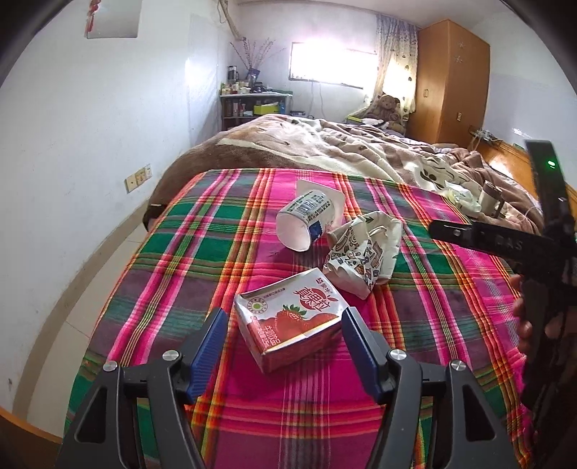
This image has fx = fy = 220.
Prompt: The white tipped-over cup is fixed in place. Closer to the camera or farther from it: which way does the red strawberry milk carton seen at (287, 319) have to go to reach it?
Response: farther

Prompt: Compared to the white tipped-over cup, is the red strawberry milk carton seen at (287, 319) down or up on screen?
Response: down

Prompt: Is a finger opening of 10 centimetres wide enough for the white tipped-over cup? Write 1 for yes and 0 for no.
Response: 1

